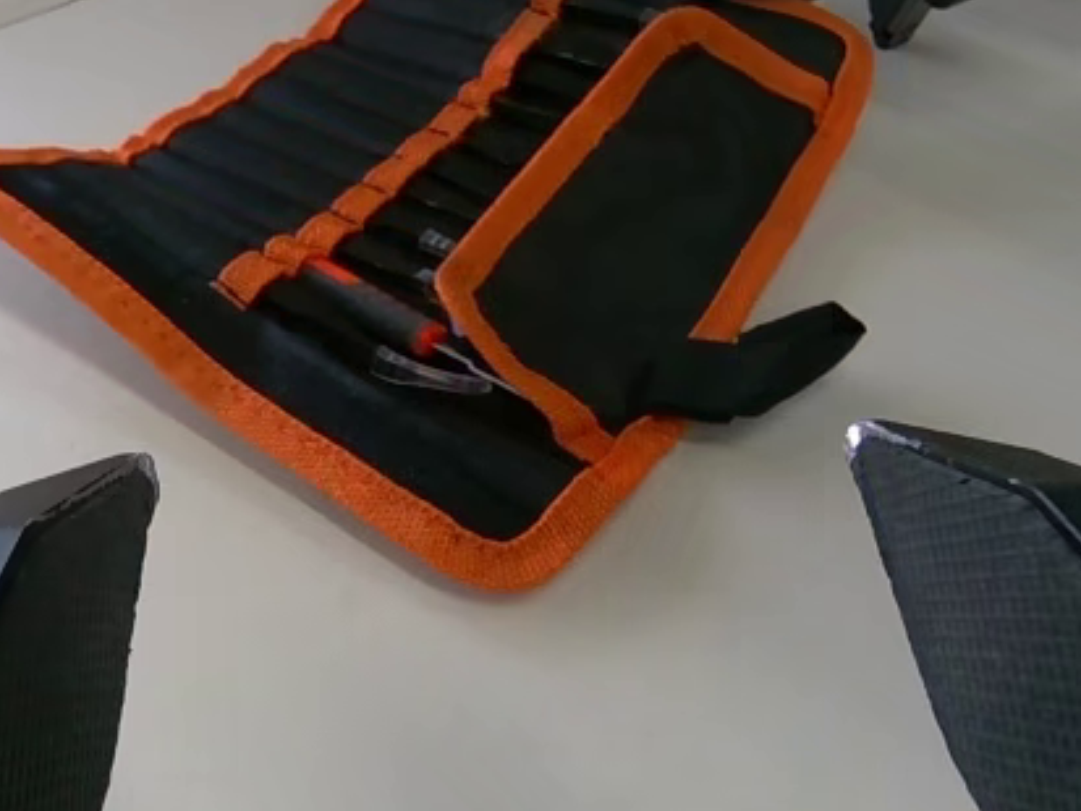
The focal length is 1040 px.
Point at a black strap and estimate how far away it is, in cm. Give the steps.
Location: (710, 380)
Edge pixels: (742, 336), (763, 412)
Span in the image = sqrt((763 - 742)**2 + (412 - 336)**2) = 79 px
Physical span ~ 1.8 cm
Depth = focal length * physical span / span in the image = 1040 * 1.8 / 79 = 23.7 cm
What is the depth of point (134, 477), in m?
0.10
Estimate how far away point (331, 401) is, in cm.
21.4
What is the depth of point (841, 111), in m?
0.29
